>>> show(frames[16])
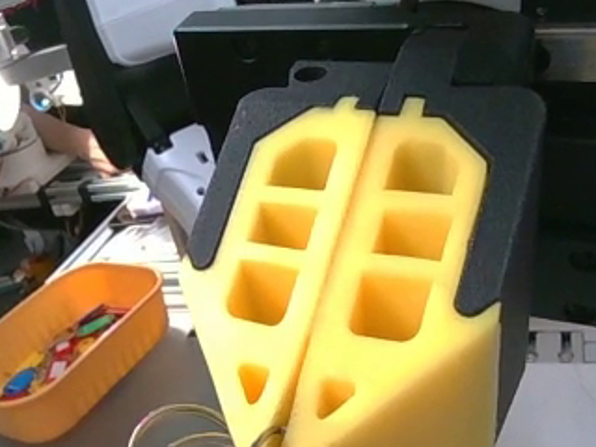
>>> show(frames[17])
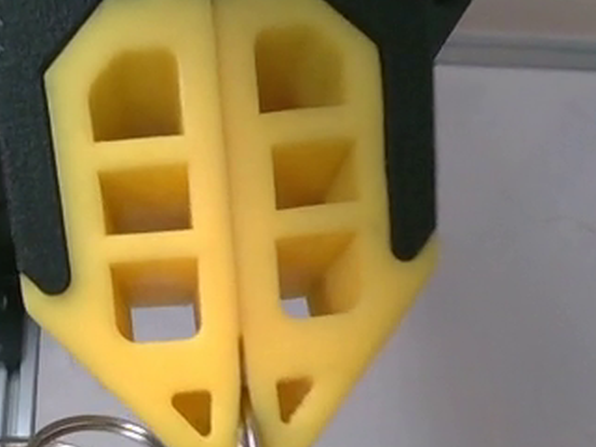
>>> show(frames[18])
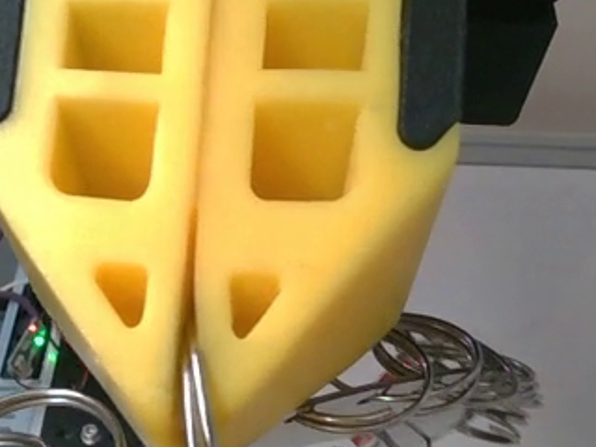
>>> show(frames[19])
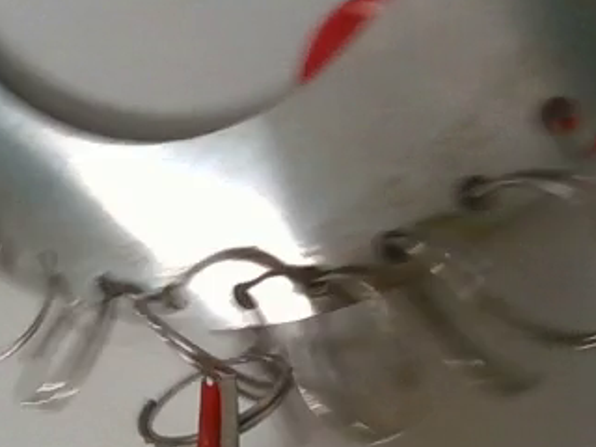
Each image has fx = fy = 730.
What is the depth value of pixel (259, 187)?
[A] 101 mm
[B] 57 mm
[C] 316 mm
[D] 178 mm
A
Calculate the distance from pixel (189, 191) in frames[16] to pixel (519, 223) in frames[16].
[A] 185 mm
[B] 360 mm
B
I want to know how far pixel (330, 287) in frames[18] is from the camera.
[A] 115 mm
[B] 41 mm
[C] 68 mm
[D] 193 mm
C
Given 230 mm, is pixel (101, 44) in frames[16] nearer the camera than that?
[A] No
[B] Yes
A
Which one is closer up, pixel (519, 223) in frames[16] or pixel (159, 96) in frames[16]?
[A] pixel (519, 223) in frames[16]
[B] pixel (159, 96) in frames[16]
A
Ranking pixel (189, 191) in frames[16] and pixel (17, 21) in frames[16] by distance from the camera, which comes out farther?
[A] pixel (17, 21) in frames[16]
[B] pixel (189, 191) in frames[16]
A
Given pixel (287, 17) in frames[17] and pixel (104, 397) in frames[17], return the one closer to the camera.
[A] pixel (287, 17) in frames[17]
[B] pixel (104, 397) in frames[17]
A
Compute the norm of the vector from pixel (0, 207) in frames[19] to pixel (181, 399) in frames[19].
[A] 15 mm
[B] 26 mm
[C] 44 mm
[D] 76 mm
C
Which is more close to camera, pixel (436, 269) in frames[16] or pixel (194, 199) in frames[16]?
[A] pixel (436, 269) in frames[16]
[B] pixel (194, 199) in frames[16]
A
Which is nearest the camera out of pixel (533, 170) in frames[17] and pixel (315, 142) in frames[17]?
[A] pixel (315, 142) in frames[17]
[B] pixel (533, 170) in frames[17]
A
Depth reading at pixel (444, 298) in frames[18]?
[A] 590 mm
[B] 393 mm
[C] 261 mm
A
